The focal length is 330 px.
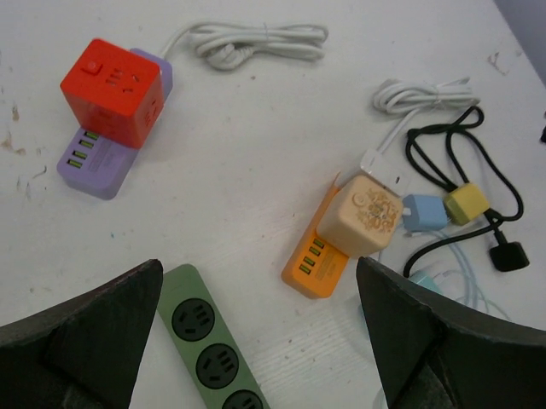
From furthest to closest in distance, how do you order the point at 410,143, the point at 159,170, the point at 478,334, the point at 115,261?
the point at 410,143 → the point at 159,170 → the point at 115,261 → the point at 478,334

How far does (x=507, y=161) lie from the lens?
50.9 cm

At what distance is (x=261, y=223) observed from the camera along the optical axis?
366mm

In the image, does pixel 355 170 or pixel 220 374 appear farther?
pixel 355 170

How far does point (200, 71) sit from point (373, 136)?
23.6cm

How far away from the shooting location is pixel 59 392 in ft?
0.25

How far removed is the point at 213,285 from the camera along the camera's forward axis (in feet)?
1.09

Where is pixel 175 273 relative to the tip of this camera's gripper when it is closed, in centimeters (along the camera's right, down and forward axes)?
(-8.5, 3.5, 15.0)

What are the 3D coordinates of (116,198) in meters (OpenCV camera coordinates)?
(-0.161, -0.008, 0.329)

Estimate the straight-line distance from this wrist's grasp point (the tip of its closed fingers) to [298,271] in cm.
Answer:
18.9

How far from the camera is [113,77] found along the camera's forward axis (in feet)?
0.88

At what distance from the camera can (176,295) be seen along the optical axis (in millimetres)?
293

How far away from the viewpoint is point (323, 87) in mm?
445

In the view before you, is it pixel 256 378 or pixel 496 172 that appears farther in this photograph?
pixel 496 172

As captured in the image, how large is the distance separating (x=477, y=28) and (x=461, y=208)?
1.260 ft

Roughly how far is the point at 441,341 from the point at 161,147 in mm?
339

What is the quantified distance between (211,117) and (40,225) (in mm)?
203

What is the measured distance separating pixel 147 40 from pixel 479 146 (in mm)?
475

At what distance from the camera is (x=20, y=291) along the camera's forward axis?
0.28 metres

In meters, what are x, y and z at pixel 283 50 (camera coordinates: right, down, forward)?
(0.007, -0.203, 0.429)

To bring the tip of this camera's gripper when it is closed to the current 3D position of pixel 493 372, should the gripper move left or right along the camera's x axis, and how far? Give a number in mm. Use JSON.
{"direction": "right", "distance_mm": 46}

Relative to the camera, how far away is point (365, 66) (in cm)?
47.9

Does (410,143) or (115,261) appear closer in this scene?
(115,261)

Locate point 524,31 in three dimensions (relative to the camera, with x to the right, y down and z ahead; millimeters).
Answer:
(480, -344, 643)

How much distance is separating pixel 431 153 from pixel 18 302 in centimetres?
50.2

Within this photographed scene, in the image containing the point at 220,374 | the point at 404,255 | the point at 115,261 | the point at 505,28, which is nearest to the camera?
the point at 220,374

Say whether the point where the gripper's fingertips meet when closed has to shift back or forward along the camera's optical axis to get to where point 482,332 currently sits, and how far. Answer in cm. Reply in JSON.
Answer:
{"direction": "back", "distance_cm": 8.2}
